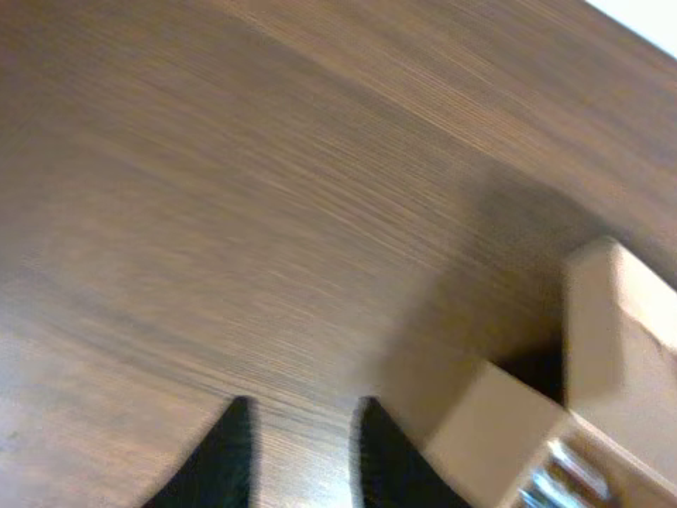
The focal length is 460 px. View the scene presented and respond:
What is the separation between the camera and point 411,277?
37.7cm

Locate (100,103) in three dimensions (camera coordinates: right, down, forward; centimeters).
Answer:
(-17.1, -10.8, 31.9)

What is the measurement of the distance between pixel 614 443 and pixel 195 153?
348 mm

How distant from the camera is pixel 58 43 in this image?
311 mm

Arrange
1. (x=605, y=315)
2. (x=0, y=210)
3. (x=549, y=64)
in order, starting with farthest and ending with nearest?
(x=549, y=64), (x=605, y=315), (x=0, y=210)

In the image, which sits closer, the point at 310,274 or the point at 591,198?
the point at 310,274

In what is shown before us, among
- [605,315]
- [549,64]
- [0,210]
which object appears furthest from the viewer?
[549,64]

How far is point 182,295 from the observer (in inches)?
13.46

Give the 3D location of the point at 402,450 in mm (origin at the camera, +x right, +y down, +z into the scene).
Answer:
(9, 29, 69)

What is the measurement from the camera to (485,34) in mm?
372

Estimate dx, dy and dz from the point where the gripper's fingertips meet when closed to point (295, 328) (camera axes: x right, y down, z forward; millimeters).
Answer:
(-29, 24, 266)

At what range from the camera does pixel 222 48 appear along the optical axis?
0.333 meters

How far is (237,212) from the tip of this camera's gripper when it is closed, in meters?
0.268

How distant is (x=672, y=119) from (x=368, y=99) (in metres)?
0.274

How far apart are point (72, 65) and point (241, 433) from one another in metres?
0.337

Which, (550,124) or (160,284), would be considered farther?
(550,124)

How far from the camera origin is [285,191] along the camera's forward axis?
35.1 cm

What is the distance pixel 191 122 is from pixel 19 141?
121mm

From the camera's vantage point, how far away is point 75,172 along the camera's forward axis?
12.59 inches

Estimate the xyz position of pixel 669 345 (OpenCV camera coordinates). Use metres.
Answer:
(0.286, 0.079, 0.407)

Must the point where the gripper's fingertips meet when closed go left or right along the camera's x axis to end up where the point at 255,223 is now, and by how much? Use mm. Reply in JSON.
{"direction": "left", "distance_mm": 58}

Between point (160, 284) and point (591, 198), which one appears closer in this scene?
point (160, 284)

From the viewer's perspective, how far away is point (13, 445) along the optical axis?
0.326 m

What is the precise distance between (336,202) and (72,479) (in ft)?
0.964

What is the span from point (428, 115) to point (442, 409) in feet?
0.802

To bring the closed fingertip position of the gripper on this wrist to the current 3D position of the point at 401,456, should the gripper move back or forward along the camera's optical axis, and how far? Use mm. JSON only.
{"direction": "back", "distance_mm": 28}

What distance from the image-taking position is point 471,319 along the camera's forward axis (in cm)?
39.1
